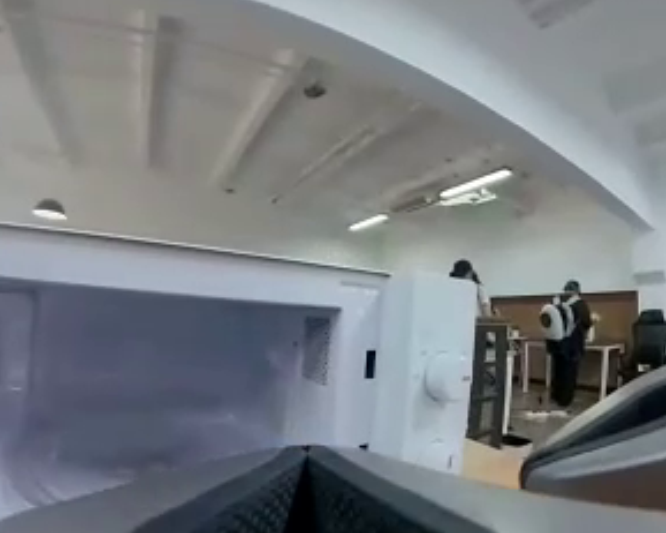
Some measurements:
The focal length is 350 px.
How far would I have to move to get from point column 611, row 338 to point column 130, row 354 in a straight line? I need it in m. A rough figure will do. around 5.0 meters
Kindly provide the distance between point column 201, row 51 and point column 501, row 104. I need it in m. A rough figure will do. around 2.7 meters
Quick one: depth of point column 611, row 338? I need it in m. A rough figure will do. around 3.6 meters
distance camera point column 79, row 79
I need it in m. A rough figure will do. around 3.0 meters
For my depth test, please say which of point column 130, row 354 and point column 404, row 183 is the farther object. point column 404, row 183
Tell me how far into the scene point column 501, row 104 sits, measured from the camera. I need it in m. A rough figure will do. around 1.9 meters
